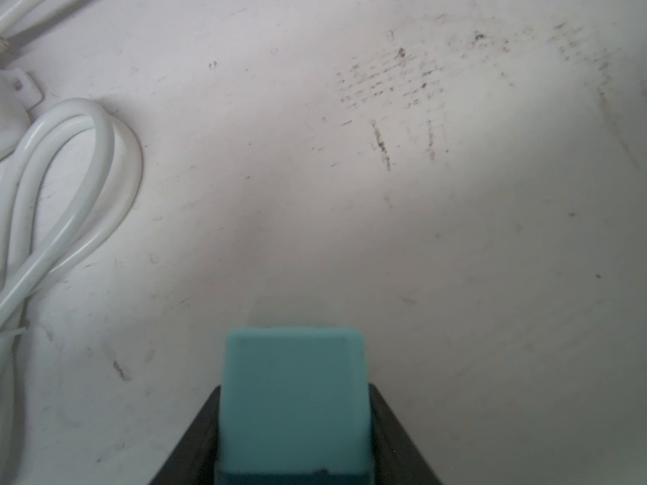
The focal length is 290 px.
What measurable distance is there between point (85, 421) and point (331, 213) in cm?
11.1

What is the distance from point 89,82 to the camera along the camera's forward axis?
11.6 centimetres

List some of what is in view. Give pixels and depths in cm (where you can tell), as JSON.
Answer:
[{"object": "teal plug", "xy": [293, 384], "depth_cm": 7.7}, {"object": "tied white cord", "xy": [66, 197]}]

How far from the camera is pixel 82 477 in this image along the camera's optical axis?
88mm

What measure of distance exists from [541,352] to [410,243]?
56mm

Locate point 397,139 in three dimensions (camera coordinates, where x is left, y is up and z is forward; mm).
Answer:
(-30, 40, 122)

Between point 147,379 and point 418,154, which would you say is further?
point 418,154

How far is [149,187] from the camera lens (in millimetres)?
109

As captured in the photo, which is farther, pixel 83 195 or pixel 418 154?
pixel 418 154

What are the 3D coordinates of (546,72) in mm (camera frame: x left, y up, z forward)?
(-97, 70, 134)

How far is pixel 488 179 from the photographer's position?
0.121 m

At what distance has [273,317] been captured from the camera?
103 mm

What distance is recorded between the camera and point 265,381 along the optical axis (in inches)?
3.01

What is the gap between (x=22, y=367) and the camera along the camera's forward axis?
9.2 centimetres

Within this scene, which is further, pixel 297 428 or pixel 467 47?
pixel 467 47

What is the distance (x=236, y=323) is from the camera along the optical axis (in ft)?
0.334

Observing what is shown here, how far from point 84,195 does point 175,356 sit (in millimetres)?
62

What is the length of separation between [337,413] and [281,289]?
4.3 cm
